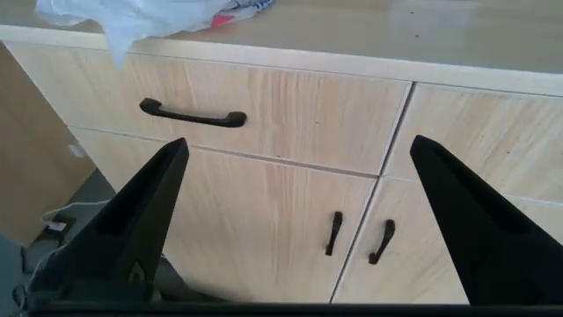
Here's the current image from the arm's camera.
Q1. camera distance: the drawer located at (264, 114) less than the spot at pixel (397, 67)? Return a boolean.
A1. False

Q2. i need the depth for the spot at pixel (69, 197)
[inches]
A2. It's about 47.6 in away.

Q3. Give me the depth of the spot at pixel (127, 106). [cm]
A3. It's 28.6 cm away.

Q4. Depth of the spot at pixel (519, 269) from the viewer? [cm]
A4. Approximately 6.9 cm.

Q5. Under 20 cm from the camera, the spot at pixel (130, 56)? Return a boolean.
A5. False

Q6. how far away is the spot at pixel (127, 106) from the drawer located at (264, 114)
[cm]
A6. 14.3 cm or so.

